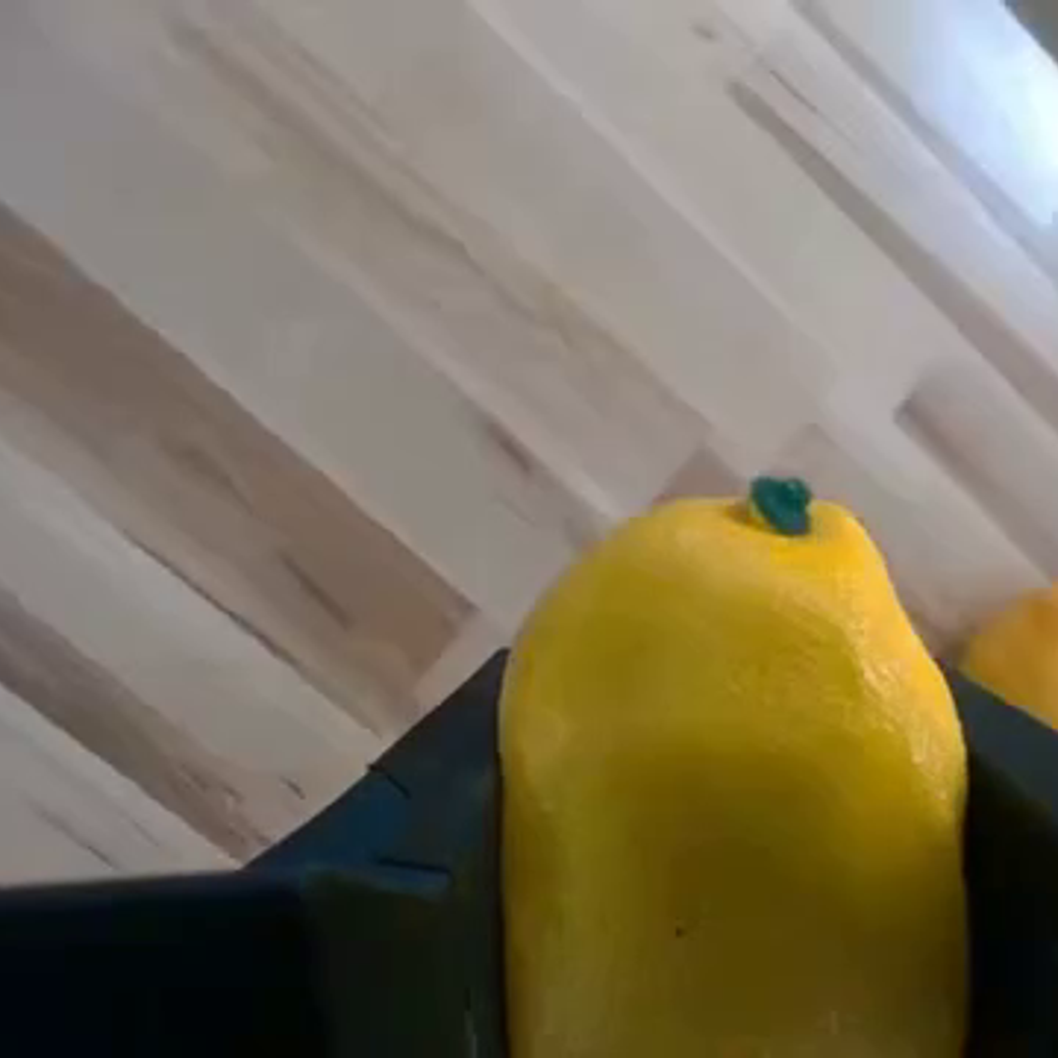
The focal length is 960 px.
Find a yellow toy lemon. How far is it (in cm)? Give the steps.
Position in the image: (736, 765)
Edge pixels: (504, 768), (965, 768)
Span in the image = 965 - 504 = 461 px
Actual span ~ 3.8 cm
Distance = focal length * actual span / span in the image = 960 * 3.8 / 461 = 7.9 cm
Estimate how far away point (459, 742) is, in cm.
8.1
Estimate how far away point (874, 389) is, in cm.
32.0
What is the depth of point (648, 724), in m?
0.075
